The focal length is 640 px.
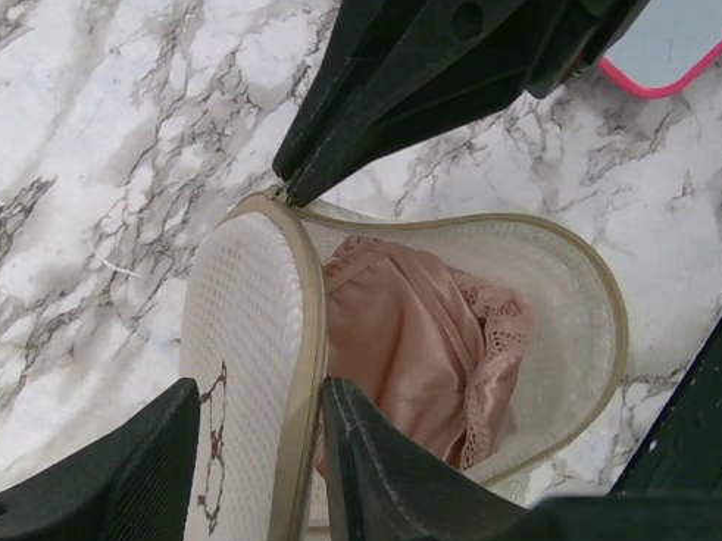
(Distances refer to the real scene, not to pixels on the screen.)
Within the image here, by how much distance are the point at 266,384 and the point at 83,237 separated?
0.272m

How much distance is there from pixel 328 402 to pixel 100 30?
39.9 centimetres

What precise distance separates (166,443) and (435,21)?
115 mm

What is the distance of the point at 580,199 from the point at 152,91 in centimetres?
28.9

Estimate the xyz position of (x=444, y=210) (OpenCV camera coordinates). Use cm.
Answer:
(5.2, -3.7, 41.5)

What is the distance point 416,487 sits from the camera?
0.268 ft

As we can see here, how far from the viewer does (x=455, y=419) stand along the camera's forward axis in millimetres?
236

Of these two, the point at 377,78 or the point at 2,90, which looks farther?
the point at 2,90

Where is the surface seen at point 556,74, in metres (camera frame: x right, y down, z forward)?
(0.056, -0.057, 0.196)

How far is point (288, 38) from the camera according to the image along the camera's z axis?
448 mm

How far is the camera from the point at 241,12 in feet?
1.481

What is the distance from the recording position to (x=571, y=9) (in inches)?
6.77

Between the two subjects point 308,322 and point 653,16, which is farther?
point 653,16

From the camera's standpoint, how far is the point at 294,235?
0.167 m

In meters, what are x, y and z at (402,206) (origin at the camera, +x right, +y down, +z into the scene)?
(0.025, -0.040, 0.412)

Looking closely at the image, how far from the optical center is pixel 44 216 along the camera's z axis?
1.240ft

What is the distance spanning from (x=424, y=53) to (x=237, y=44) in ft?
1.023

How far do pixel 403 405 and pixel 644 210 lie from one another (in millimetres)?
276

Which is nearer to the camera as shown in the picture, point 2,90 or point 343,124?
point 343,124

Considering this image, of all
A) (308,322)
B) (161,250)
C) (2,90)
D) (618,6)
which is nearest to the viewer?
(308,322)

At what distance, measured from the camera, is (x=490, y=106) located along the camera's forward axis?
211 millimetres

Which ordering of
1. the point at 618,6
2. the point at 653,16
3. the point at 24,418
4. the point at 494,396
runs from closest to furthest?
the point at 618,6, the point at 494,396, the point at 24,418, the point at 653,16

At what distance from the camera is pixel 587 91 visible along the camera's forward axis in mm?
462
